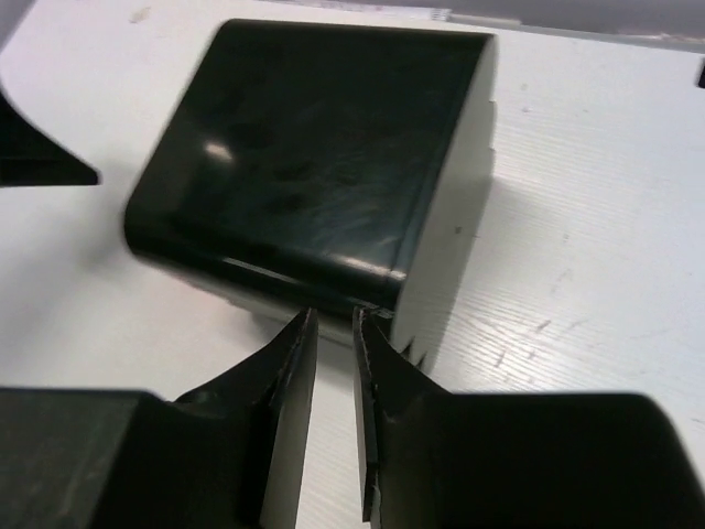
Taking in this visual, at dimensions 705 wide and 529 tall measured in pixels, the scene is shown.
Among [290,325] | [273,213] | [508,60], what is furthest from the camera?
[508,60]

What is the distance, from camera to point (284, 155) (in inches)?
9.66

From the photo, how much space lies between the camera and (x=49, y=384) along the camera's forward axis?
473 millimetres

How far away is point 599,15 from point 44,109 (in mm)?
736

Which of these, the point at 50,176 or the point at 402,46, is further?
the point at 50,176

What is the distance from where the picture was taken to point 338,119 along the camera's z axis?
0.243 m

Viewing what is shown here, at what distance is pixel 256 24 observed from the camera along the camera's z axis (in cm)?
29.0

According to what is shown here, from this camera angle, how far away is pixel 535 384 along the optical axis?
33.7 cm

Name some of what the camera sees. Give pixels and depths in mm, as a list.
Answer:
- black drawer box (310, 153): 241 mm

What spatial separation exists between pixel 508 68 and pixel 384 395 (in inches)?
17.68

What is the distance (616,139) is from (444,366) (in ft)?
0.829

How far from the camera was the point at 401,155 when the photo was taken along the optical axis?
0.732ft

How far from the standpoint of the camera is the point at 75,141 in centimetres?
59.0

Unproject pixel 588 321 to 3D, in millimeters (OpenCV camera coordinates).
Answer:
(188, 40, 341)

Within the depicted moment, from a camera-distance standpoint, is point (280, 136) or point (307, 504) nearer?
point (280, 136)

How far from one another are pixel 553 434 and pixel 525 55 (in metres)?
0.488

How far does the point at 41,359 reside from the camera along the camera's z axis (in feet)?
1.597

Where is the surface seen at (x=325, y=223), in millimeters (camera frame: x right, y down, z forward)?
(-14, -25, 224)
